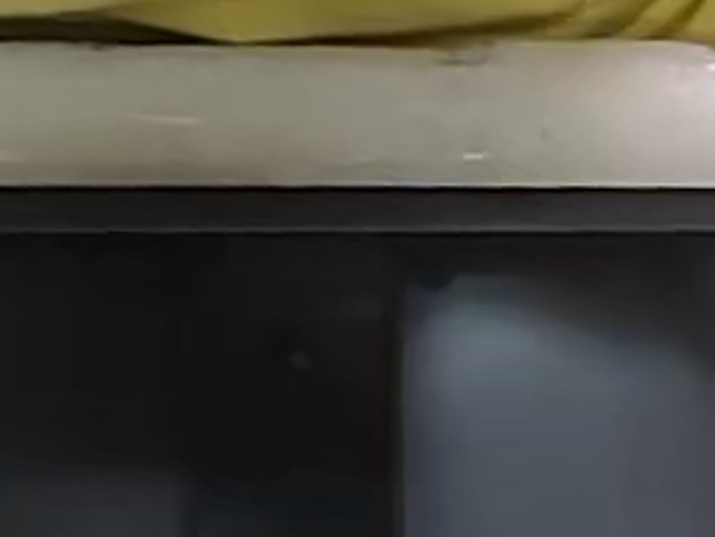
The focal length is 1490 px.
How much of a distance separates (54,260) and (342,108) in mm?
69

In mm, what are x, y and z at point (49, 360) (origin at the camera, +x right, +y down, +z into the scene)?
(-58, 17, 286)

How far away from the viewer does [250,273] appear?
0.289m

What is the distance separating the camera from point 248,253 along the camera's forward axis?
11.43 inches

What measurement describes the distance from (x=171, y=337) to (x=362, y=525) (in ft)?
0.167

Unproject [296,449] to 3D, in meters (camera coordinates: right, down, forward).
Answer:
(-0.011, 0.033, 0.281)

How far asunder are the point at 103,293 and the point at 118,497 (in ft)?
0.125

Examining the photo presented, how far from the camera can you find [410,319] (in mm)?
286

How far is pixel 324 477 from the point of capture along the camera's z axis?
0.278 meters

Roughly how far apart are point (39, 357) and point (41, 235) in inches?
0.92

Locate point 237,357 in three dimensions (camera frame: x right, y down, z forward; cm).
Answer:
(-2.3, 1.7, 28.6)

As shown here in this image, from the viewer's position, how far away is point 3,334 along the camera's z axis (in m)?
0.286

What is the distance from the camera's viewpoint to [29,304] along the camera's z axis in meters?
0.287

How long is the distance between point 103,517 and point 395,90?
0.345 feet

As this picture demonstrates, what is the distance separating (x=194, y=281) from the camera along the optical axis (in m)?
0.289

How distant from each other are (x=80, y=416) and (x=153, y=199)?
0.043 metres

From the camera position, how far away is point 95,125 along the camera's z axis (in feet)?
1.026

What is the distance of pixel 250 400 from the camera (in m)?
0.285
